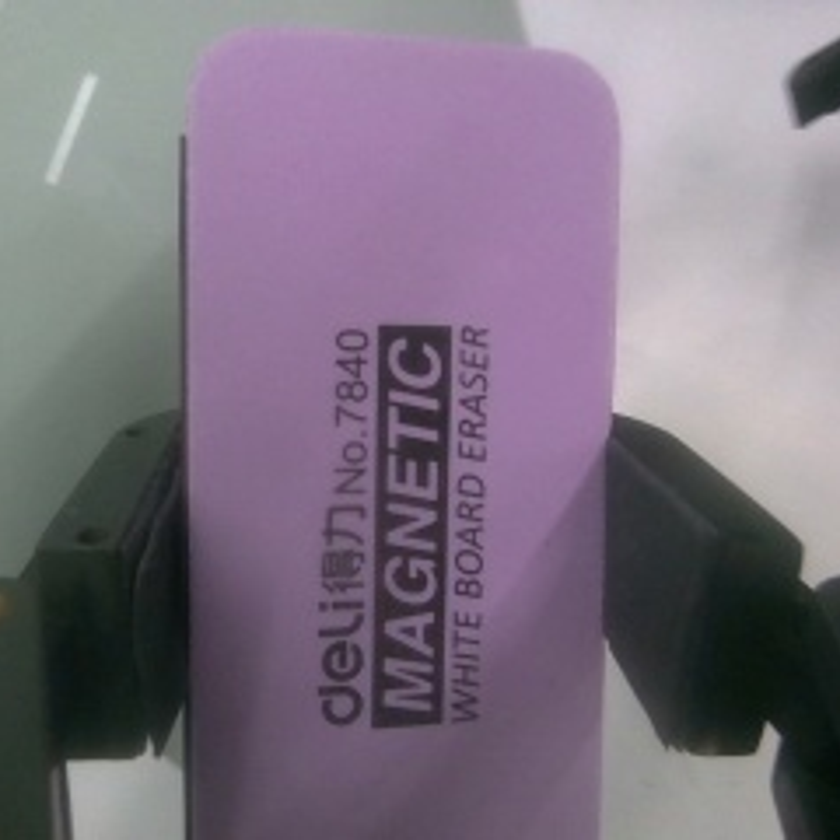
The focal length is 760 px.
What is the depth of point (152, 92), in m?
0.14
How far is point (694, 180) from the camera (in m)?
0.35
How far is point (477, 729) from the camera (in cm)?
8.4
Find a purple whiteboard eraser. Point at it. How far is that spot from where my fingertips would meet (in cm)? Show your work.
Where the fingertips would meet: at (376, 470), depth ≈ 11.4 cm
Purple whiteboard eraser: at (400, 162), depth ≈ 8.0 cm
Ahead = object depth - fingertip depth = 8.0 - 11.4 = -3.4 cm
Right of the fingertips ≈ 0.0 cm
Down from the fingertips ≈ -3.5 cm
Total distance = sqrt(ahead^2 + right^2 + down^2) = sqrt((-3.4)^2 + 0.0^2 + (-3.5)^2) = 4.9 cm
